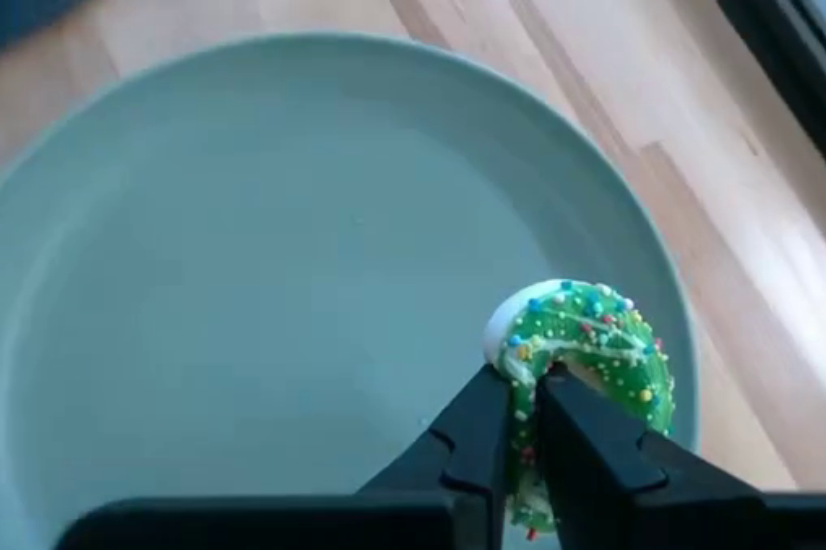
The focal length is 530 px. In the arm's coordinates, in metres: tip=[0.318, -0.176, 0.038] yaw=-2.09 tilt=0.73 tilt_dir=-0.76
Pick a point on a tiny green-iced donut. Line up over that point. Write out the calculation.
Tiny green-iced donut: at (593, 360)
Where the gripper would land: (475, 414)
Error right in the picture ≈ 0.010 m
Error up in the picture ≈ 0.003 m
Picture right, in the arm's axes = (cos(yaw), sin(yaw)) = (cos(-2.09), sin(-2.09)) = (-0.496, -0.868)
Picture up, in the arm's axes = (-sin(yaw), cos(yaw)) = (0.868, -0.496)
Move = error right × picture right + error up × picture up = 0.010 × (-0.496, -0.868) + 0.003 × (0.868, -0.496) = (-0.002, -0.010) m
New position = tip + move = (0.318, -0.176) + (-0.002, -0.010) = (0.316, -0.186) m
Distance to move = √((-0.002)² + (-0.010)²) = 0.010 m
Lined up already (within 0.02 m)? 0.010 < 0.02, so yes
